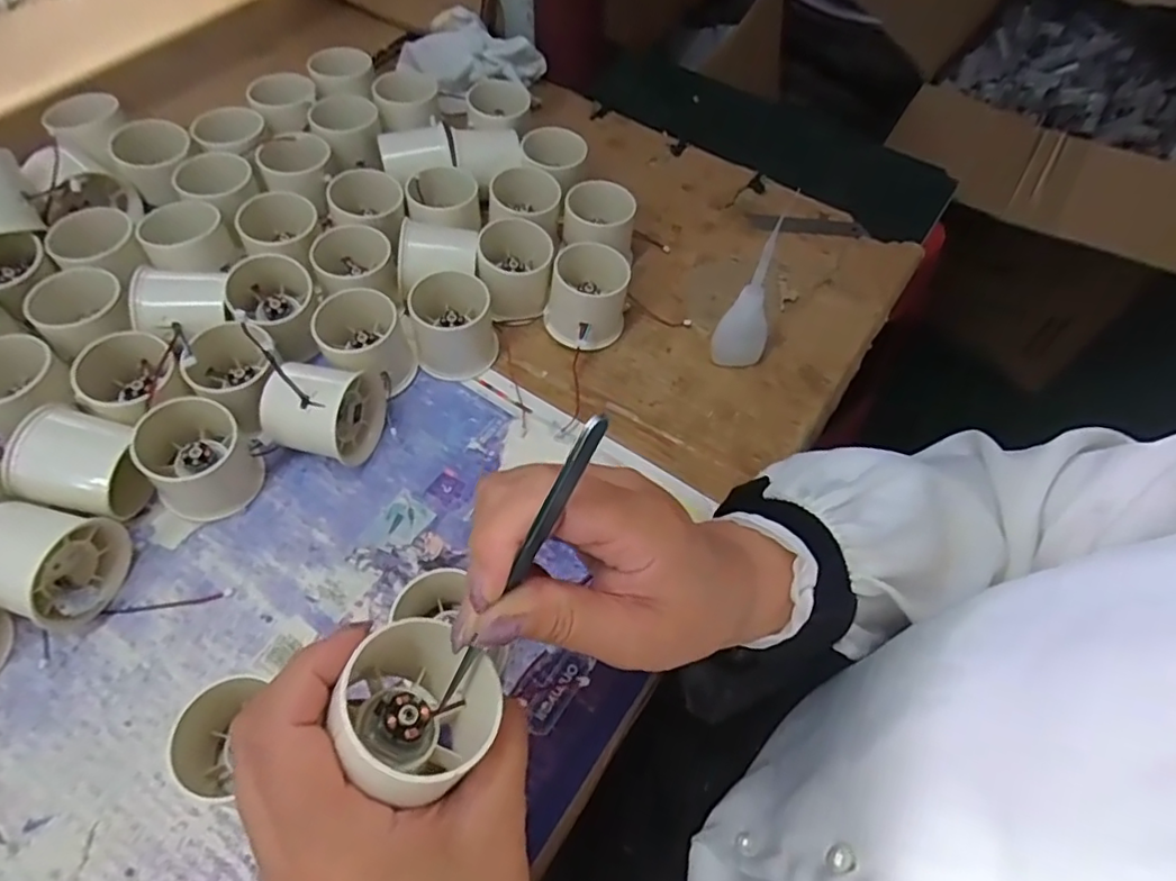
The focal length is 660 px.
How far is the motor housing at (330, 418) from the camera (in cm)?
39.3
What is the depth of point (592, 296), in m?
0.43
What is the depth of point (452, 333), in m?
0.42
